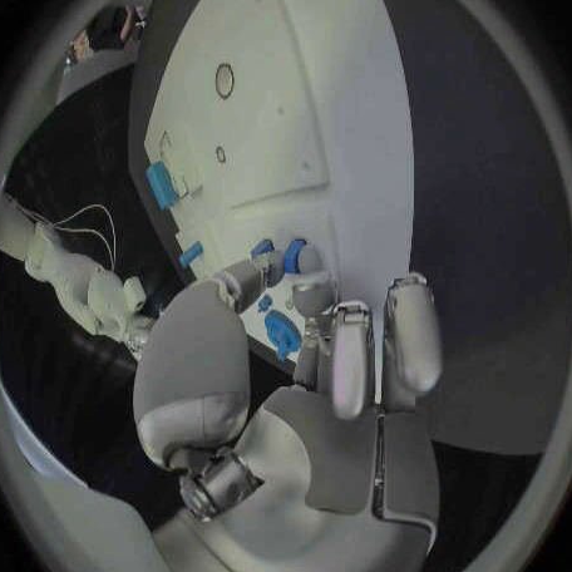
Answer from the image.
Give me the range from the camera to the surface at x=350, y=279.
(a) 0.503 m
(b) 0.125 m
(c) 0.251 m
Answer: b
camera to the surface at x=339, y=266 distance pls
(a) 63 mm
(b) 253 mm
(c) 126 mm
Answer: c
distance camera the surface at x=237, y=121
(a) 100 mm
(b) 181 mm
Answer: a
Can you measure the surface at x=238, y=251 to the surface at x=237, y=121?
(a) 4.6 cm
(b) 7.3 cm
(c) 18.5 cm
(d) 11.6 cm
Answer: d
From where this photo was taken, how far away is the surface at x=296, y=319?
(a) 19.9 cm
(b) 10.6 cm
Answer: a
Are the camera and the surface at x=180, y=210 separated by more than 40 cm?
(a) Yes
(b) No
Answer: b
